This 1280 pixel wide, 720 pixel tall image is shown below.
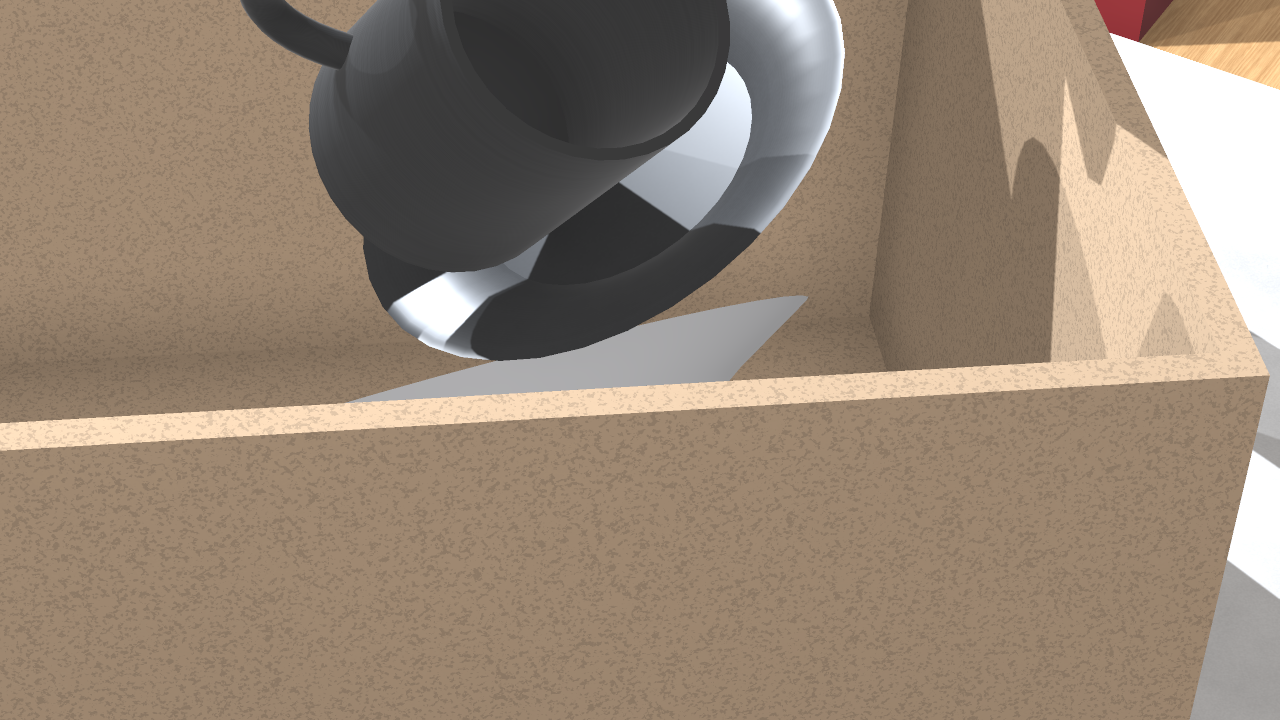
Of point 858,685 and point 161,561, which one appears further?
point 858,685

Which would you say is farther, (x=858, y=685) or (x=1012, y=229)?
(x=1012, y=229)

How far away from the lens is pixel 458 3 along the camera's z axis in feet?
2.73

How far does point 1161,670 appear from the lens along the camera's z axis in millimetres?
741

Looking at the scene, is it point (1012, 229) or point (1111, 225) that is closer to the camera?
point (1111, 225)

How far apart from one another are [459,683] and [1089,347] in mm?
192

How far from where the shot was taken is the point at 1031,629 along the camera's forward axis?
2.378 ft

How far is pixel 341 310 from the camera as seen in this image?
100.7 centimetres

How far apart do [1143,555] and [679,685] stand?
111 mm

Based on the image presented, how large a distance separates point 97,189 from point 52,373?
71mm

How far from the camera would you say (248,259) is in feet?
3.24

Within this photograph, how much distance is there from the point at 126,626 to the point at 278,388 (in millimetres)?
320

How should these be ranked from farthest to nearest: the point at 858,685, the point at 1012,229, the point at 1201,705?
the point at 1201,705
the point at 1012,229
the point at 858,685

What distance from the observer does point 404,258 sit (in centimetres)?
81.7

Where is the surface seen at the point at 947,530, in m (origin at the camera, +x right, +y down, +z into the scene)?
(0.069, 0.038, 0.700)

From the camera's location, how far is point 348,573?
0.68 metres

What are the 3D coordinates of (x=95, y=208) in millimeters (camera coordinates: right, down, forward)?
(-170, -47, 966)

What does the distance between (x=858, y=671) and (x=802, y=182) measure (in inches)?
12.00

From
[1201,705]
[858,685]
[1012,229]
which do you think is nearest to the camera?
[858,685]

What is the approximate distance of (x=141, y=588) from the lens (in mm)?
675

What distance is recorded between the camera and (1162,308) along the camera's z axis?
28.68 inches

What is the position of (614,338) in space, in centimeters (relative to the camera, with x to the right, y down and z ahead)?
(-0.7, -0.6, 81.1)

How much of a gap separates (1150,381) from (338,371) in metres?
0.39
